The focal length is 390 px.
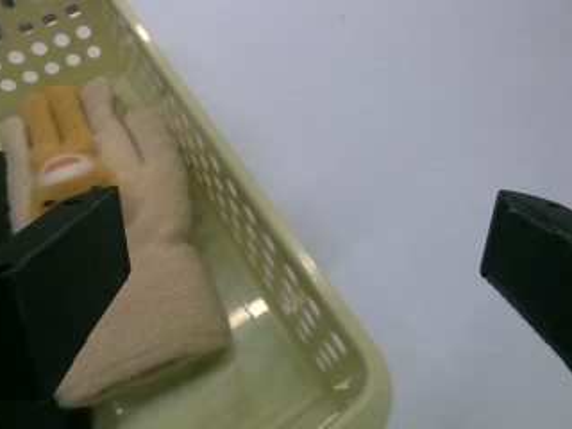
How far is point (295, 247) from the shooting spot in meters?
0.14

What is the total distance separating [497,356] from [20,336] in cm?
21.3

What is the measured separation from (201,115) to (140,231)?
0.202 ft

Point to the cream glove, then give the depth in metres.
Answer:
(140,269), 0.172 metres

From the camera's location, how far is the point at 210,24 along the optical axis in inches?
12.55

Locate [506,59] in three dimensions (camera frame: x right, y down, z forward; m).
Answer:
(0.173, -0.121, 0.305)

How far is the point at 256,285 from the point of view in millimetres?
212

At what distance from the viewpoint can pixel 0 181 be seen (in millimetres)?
209

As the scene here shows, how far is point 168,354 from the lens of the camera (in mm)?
163

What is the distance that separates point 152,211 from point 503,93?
262mm

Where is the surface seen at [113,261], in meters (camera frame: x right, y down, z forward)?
(-0.039, 0.011, 0.086)

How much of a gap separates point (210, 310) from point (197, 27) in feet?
0.81

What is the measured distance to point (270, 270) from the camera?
6.87 inches

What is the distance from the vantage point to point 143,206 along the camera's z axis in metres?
0.19

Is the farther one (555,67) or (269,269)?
(555,67)

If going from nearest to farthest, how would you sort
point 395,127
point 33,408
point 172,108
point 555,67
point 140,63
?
point 33,408
point 172,108
point 140,63
point 395,127
point 555,67

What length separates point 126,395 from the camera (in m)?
0.18

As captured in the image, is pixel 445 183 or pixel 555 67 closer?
pixel 445 183
